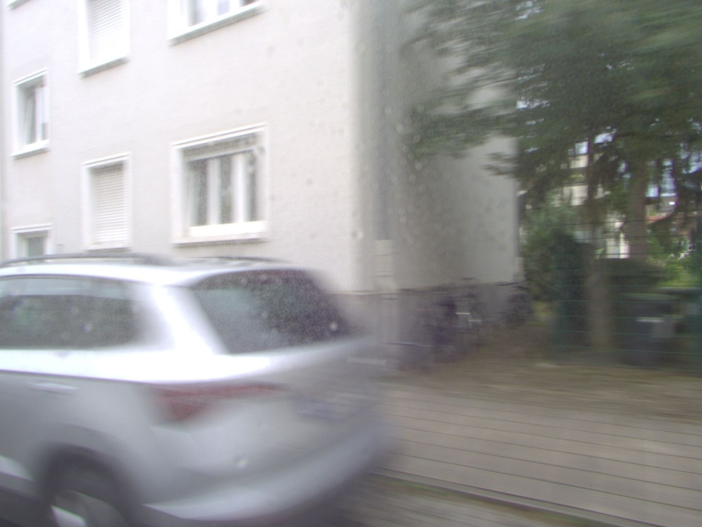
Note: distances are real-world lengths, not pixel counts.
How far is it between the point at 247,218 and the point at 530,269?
49.9 feet

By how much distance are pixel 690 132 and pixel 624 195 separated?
1042 cm

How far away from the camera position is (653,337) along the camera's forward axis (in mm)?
6581

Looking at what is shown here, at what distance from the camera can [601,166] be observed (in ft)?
24.2

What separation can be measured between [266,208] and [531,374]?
416cm

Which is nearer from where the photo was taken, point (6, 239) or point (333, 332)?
point (333, 332)

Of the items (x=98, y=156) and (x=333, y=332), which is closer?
(x=333, y=332)

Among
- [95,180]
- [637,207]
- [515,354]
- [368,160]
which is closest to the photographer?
[368,160]

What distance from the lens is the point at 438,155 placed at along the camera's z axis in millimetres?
6542

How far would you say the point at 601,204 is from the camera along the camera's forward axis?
7369mm

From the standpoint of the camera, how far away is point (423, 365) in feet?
22.0

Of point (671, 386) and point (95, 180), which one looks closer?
point (671, 386)

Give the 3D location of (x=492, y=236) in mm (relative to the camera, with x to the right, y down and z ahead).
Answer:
(3439, -619, 12684)

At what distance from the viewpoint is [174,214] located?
796cm

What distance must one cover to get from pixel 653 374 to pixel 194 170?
718 cm

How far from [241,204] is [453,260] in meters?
4.33

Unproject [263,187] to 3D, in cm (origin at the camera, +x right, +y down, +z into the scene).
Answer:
(-125, -104, 709)

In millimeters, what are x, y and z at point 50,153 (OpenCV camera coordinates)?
(-6033, -2124, 9790)

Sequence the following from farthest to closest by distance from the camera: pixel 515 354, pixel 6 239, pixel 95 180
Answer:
pixel 6 239 → pixel 95 180 → pixel 515 354

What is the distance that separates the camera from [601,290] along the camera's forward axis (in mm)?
7369

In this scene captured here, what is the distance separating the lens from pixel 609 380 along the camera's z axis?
625 centimetres

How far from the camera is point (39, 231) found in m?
10.2

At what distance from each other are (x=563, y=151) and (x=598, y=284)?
2.91 m
